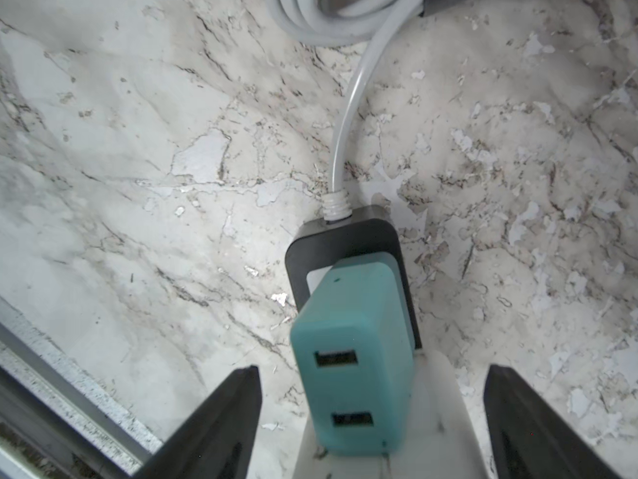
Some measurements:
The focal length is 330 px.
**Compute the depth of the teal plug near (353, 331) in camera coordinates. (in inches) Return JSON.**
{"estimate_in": 3.4}

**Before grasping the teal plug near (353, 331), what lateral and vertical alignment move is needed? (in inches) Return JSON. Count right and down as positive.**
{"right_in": -0.1, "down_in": -0.9}

